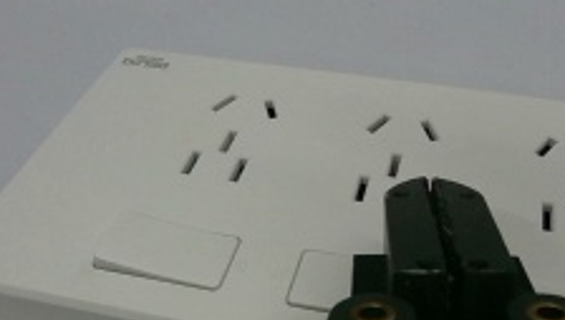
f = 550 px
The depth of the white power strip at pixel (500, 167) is 13 cm.
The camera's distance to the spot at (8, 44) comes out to 24 cm.
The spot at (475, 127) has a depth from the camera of 14 cm.
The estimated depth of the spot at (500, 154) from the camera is 13 cm.
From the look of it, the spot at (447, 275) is 8 cm from the camera.
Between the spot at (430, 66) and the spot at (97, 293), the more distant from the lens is the spot at (430, 66).
